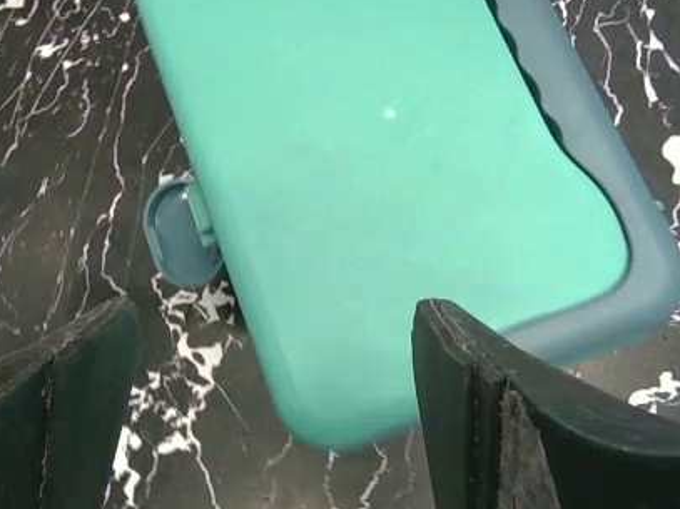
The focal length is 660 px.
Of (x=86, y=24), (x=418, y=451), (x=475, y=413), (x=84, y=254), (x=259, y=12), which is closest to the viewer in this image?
(x=475, y=413)

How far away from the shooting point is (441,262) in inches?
9.02

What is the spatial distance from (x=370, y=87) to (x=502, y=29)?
2.13 inches

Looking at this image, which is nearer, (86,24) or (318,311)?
(318,311)

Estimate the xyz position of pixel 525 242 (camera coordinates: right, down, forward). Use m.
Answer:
(0.064, -0.004, 0.229)

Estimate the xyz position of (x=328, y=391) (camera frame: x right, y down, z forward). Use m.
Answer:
(-0.004, 0.046, 0.223)

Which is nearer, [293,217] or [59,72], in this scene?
[293,217]

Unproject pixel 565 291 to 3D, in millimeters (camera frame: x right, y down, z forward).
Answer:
(76, 12, 226)

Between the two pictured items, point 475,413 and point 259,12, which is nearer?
point 475,413

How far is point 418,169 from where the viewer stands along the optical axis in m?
0.235

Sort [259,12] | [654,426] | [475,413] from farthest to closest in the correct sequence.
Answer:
1. [259,12]
2. [475,413]
3. [654,426]

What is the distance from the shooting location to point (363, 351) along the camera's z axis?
8.86 inches

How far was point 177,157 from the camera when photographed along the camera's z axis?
402 mm

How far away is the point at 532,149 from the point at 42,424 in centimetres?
19.2

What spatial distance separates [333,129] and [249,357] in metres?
0.182

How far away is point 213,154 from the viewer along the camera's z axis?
241 millimetres

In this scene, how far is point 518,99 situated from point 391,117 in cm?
4.6

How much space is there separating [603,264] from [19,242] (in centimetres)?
33.5

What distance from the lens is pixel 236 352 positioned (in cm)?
38.0

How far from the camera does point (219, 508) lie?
14.38 inches

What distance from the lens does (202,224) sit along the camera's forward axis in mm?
257

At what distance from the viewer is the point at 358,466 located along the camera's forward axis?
366 mm
